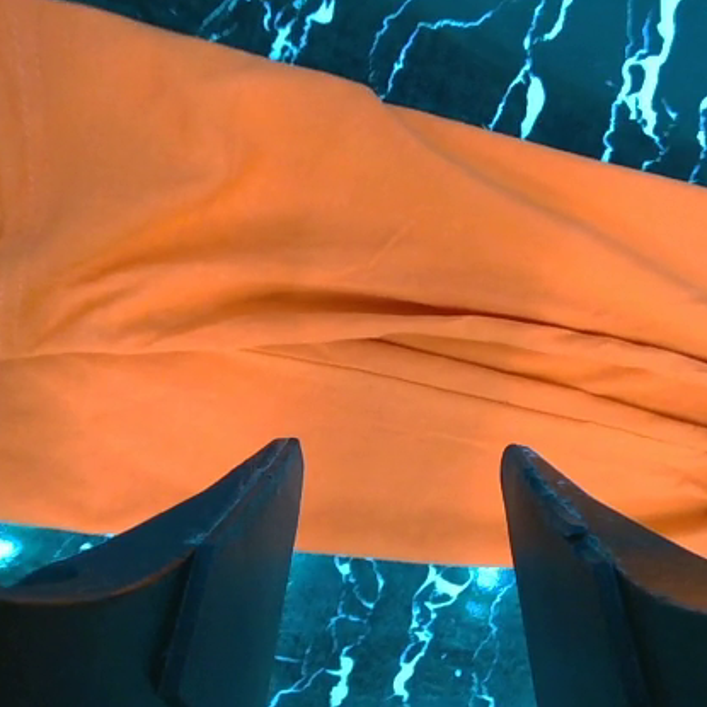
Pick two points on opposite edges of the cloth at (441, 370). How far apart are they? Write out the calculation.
Physical size ≈ 20.2 cm
Edge pixels: (425, 560), (464, 124)
Apparent size = √((464 - 425)² + (560 - 124)²) = 438 px
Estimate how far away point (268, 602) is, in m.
0.122
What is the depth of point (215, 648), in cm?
8.9
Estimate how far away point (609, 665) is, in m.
0.076
